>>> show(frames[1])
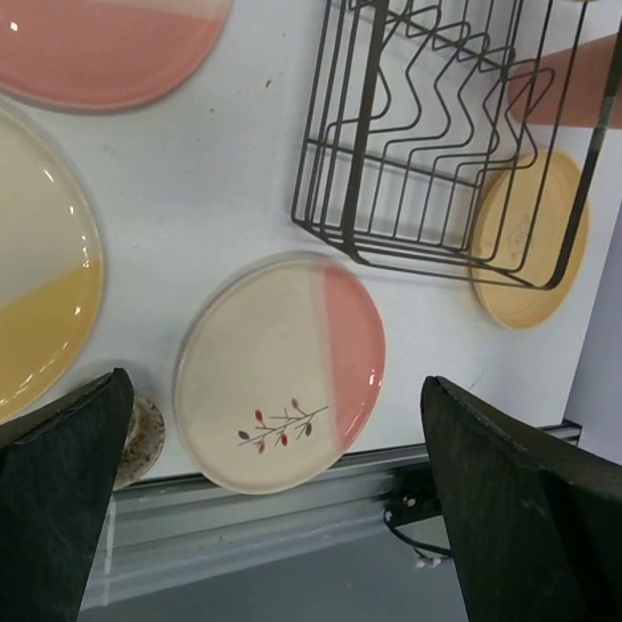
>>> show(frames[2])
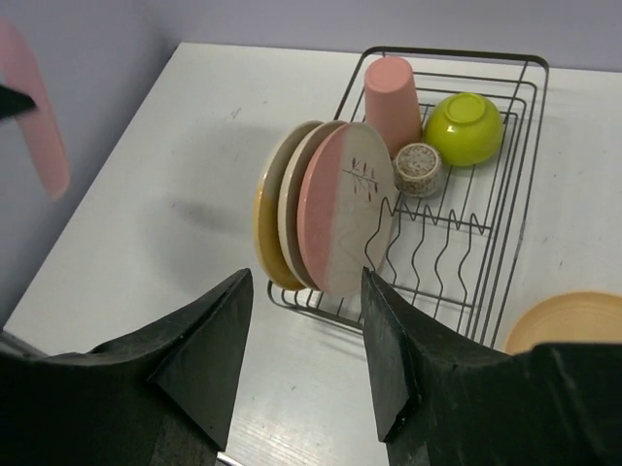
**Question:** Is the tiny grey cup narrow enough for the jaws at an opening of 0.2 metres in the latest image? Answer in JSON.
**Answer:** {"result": true}

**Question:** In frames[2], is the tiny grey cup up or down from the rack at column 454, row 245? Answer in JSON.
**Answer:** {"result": "up"}

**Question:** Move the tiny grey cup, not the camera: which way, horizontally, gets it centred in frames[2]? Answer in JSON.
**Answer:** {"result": "left"}

